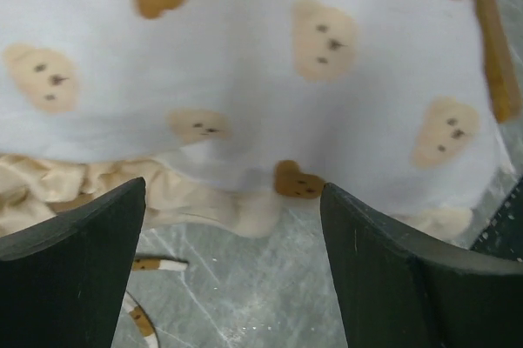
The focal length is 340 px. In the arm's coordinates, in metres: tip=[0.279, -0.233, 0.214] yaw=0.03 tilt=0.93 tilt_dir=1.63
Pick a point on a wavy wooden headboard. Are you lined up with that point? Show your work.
Wavy wooden headboard: pixel (505, 94)
Spot straight below the gripper: (238, 183)
Error right in the image ≈ 0.180 m
Error up in the image ≈ 0.063 m
Image right, in the arm's axes = (cos(yaw), sin(yaw)) = (cos(0.03), sin(0.03)) = (1.000, 0.030)
Image up, in the arm's axes = (-sin(yaw), cos(yaw)) = (-0.030, 1.000)
Move = error right × image right + error up × image up = 0.180 × (1.000, 0.030) + 0.063 × (-0.030, 1.000) = (0.178, 0.068) m
Target = tip + move = (0.279, -0.233) + (0.178, 0.068) = (0.457, -0.165) m
Length of the move = √(0.178² + 0.068²) = 0.191 m
Lined up (within 0.02 m)? 0.191 ≥ 0.02, so no
